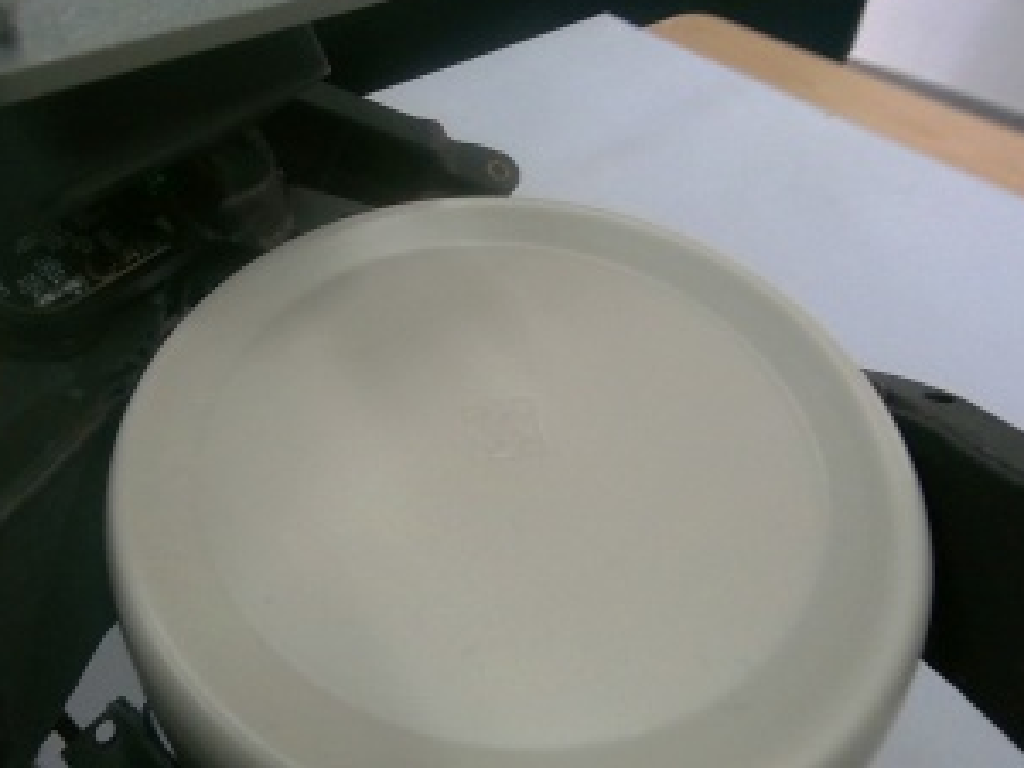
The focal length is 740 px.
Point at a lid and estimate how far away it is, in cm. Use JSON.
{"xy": [517, 527], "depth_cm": 6.8}
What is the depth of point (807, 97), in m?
0.493
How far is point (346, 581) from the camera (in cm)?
6.4
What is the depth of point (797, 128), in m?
0.431
